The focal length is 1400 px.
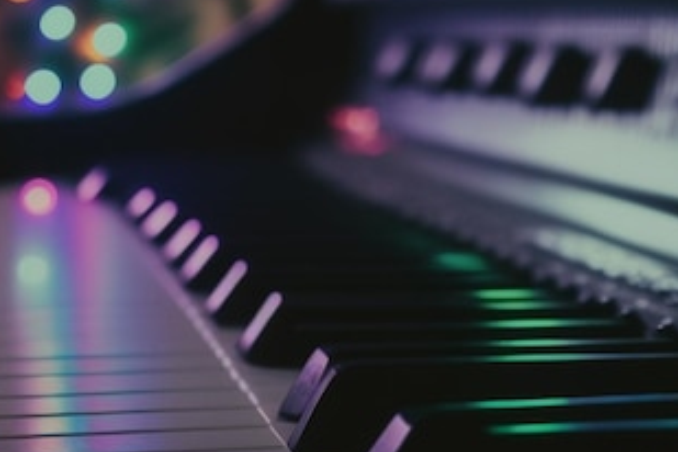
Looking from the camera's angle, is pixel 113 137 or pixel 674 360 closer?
pixel 674 360

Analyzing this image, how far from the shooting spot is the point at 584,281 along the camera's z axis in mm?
1128

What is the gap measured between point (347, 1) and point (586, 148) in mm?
773

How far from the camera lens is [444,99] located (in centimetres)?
178

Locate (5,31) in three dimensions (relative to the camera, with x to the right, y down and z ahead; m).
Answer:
(-1.14, -0.67, 4.76)

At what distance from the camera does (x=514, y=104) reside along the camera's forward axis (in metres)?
1.58

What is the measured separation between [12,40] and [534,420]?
169 inches

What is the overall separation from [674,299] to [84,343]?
0.45 meters

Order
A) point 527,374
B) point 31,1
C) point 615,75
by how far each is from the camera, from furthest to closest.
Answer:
point 31,1 > point 615,75 > point 527,374

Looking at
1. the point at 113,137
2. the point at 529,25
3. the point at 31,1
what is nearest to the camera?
the point at 529,25

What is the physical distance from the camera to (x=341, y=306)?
1058 millimetres

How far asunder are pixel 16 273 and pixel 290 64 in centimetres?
92

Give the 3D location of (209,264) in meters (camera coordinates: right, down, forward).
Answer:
(-0.12, 0.04, 1.30)

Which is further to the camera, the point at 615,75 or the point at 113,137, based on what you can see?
the point at 113,137

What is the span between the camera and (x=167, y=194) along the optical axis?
5.59 ft

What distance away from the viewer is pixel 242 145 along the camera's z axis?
2.19m

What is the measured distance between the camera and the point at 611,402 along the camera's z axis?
0.73 meters

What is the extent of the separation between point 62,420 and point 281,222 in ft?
1.96

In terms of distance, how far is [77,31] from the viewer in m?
4.66

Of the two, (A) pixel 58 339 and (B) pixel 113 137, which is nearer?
(A) pixel 58 339

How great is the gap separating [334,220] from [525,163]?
234 millimetres

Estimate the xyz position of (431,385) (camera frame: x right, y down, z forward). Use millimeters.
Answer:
(53, 91, 807)

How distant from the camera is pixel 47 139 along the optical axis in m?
2.10
